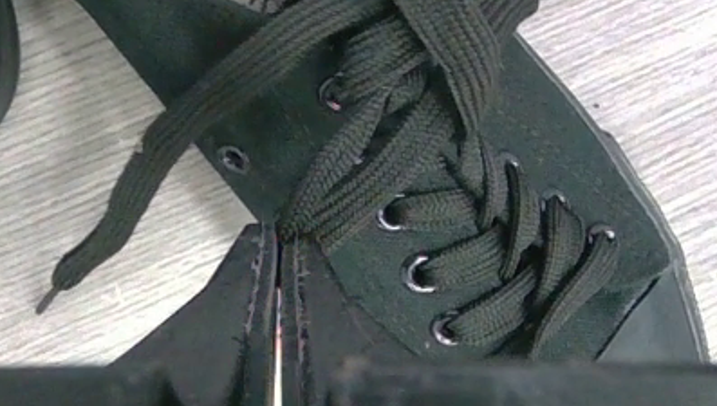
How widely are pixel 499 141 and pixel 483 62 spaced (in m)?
0.034

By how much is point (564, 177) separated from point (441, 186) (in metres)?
0.031

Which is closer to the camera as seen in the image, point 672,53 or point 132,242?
point 132,242

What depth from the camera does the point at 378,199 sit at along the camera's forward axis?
0.529ft

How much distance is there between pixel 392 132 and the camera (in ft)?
0.508

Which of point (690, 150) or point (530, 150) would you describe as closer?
point (530, 150)

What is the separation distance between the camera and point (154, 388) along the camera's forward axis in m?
0.037

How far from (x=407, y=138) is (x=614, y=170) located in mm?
60

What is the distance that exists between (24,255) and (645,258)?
6.15 inches

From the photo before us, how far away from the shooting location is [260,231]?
5.69 inches

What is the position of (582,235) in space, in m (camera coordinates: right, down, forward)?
(0.052, 0.007, 0.189)

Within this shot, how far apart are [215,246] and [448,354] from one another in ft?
0.228

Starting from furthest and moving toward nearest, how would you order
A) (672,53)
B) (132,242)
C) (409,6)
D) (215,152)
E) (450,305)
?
(672,53), (132,242), (450,305), (215,152), (409,6)

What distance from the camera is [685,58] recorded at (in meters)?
0.242

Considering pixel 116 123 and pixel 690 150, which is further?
pixel 690 150

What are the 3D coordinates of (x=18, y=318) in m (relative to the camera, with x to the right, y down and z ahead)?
(-0.090, 0.030, 0.200)

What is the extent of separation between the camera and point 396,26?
0.460 ft

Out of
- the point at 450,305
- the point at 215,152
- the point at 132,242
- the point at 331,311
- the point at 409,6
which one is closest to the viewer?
the point at 331,311

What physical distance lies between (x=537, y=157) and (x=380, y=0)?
0.203 feet

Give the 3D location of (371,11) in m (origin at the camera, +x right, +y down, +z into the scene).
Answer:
(0.002, -0.034, 0.139)

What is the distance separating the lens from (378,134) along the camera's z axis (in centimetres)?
15.6

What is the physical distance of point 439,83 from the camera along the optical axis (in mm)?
151

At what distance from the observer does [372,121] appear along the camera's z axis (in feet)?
0.488
